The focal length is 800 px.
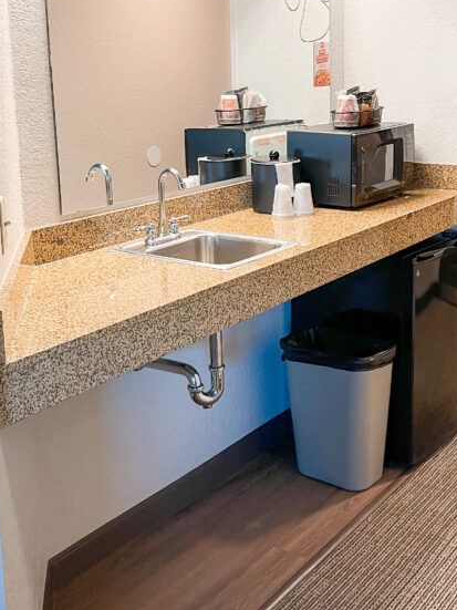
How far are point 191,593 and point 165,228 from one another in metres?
1.05

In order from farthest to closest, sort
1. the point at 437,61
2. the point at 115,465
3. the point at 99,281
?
the point at 437,61, the point at 115,465, the point at 99,281

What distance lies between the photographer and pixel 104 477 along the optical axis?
2459 mm

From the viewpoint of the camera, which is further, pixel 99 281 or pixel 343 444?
pixel 343 444

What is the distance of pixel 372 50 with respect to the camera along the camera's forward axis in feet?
10.4

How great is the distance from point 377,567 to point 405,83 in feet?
5.92

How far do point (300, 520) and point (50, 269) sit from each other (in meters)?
1.17

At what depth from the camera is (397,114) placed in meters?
3.19

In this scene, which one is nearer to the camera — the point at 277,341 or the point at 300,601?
the point at 300,601

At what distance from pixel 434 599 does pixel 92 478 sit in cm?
101

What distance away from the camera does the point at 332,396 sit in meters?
2.73

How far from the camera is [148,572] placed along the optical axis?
245 cm

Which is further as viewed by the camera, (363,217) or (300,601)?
(363,217)

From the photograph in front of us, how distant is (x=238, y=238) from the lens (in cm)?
252

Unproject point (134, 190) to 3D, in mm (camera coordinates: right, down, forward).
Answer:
(-294, -358, 2489)

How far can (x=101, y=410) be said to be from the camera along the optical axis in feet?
7.86

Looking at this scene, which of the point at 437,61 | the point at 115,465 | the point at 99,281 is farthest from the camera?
the point at 437,61

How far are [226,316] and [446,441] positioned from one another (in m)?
1.51

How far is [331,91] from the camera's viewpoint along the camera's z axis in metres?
3.20

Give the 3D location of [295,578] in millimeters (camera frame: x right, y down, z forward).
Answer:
(194, 772, 2384)

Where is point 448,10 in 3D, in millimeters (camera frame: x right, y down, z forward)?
(837, -1116, 2924)

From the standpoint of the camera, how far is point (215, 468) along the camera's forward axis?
2893mm

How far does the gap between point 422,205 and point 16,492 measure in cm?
174
